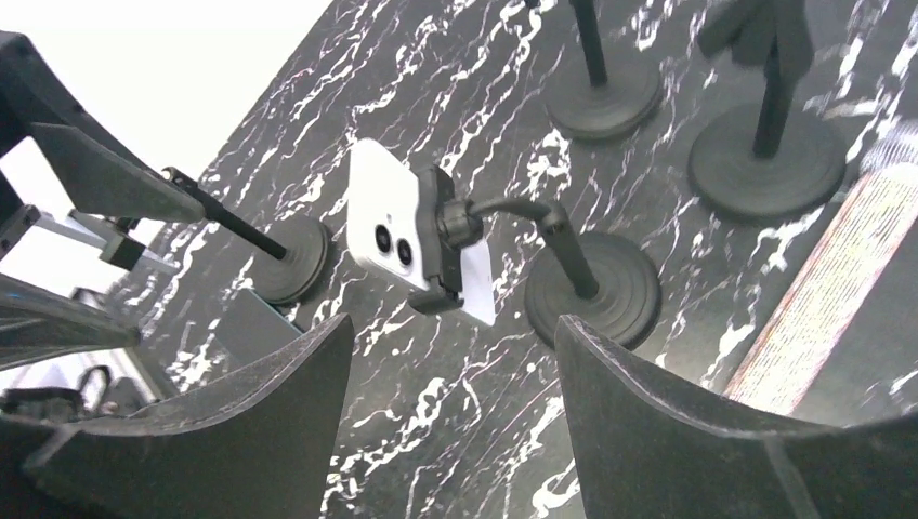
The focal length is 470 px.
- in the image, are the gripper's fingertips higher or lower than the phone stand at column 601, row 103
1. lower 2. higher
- 1.
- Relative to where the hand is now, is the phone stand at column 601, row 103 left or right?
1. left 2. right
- 2.
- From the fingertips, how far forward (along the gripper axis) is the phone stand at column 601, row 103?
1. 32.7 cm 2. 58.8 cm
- 1.
